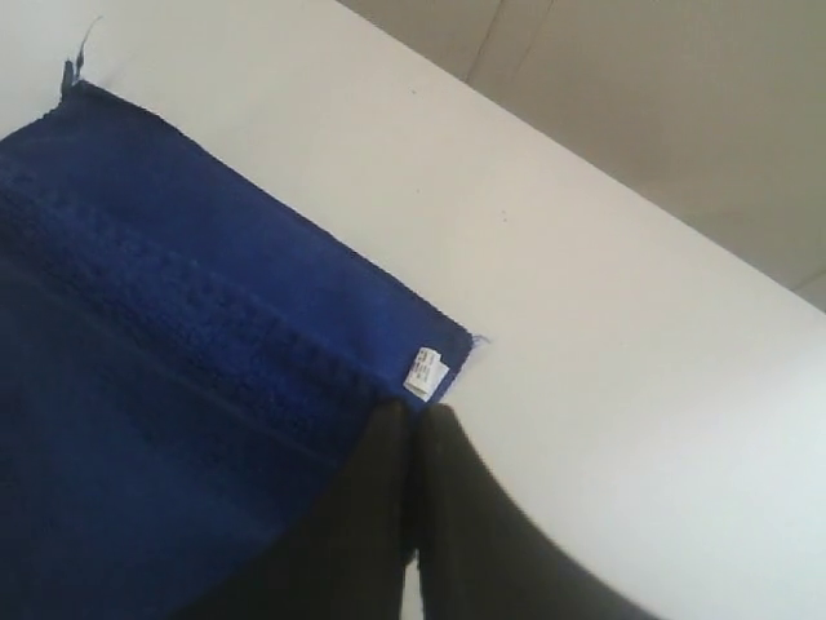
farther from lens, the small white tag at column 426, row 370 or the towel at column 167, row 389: the small white tag
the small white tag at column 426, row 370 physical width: 1.9 centimeters
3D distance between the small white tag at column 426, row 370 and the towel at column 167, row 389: 13.8 centimeters
